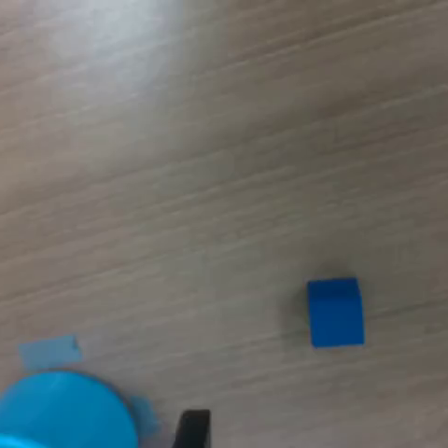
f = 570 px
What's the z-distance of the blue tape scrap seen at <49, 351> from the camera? about 12.3 inches
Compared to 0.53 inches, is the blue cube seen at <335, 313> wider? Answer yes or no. yes
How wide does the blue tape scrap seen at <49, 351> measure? about 0.7 inches
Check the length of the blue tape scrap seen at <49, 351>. about 1.3 inches
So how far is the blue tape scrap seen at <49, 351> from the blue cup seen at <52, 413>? about 1.9 inches
